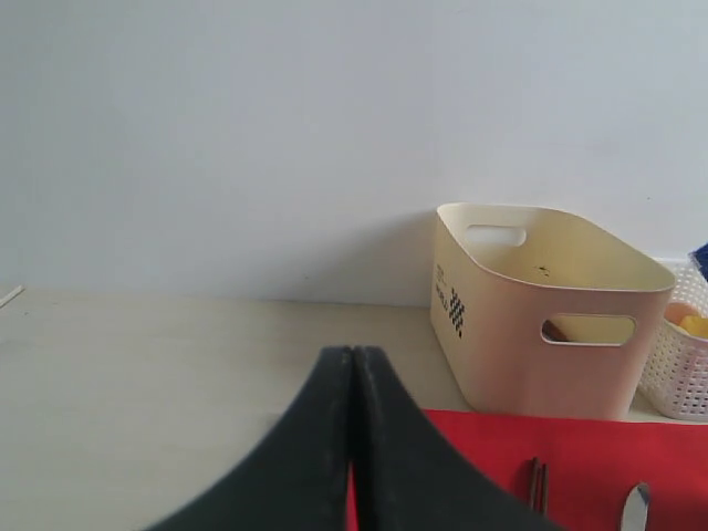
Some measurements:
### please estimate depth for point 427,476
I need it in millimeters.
approx. 70 millimeters

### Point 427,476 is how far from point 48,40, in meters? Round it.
approx. 0.62 meters

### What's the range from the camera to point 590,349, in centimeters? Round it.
approx. 45 centimeters

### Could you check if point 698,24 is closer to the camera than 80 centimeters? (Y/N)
Y

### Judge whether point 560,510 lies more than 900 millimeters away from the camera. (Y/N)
N

